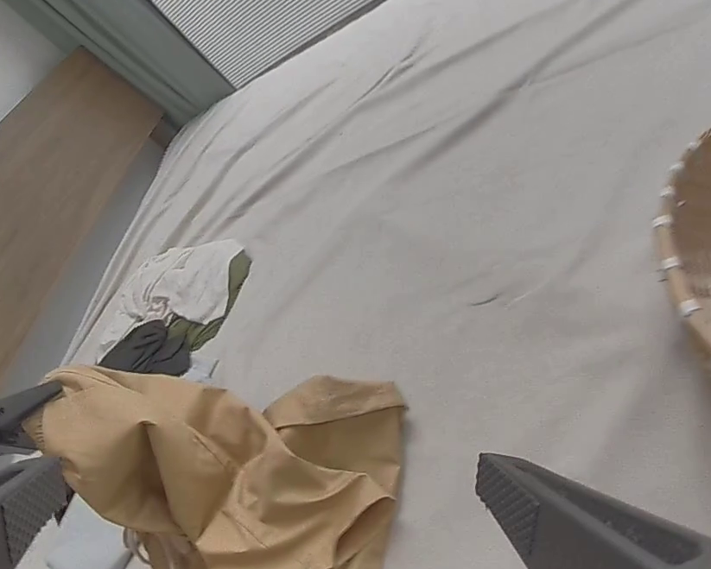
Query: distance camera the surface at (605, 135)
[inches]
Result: Approximately 17.4 inches.
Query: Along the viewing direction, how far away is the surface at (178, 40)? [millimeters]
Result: Roughly 1234 millimeters.
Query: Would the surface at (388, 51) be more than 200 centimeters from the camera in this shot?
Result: No
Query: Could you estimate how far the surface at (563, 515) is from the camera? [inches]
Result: Approximately 2.9 inches.
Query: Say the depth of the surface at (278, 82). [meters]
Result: About 1.147 meters.
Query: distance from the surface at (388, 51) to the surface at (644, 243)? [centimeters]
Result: I'd say 68.4 centimeters.
